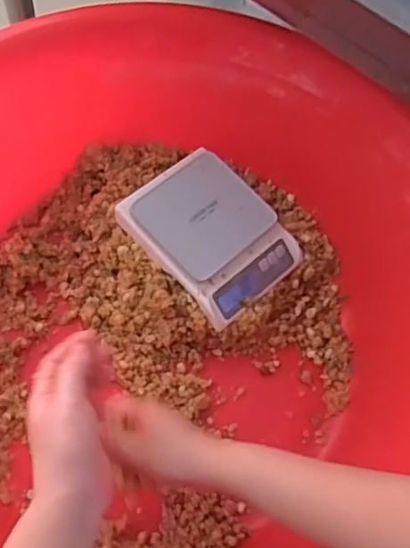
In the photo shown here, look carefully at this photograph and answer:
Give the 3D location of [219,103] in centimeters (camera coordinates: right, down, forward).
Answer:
(1.3, -19.8, 66.3)

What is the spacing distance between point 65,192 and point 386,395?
17.46 inches

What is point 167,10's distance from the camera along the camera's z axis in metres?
0.588

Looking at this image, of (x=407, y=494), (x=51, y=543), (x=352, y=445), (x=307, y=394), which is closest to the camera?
(x=51, y=543)

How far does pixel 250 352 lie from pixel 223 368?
40 millimetres

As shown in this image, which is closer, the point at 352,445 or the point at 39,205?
the point at 352,445

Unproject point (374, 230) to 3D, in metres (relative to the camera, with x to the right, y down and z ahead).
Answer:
(0.185, -0.045, 0.649)

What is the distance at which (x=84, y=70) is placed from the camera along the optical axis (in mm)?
612

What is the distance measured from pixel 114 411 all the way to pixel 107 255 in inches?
8.21

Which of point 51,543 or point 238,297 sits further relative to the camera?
point 238,297

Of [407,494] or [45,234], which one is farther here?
[45,234]

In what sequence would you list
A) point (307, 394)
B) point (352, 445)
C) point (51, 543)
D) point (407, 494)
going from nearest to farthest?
point (51, 543) < point (407, 494) < point (352, 445) < point (307, 394)

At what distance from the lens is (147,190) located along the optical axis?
24.29 inches

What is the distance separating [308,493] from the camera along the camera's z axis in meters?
0.401

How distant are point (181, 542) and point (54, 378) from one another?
0.256 metres

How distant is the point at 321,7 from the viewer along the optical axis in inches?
19.46

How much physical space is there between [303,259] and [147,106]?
0.863ft

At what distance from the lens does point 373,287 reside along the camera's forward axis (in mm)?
655

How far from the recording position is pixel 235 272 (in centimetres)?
63.3

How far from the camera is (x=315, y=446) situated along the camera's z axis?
624mm

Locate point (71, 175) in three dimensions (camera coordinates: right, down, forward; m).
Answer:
(-0.171, -0.125, 0.680)

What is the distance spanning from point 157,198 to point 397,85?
252 mm

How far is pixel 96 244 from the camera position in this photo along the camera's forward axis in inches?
25.05
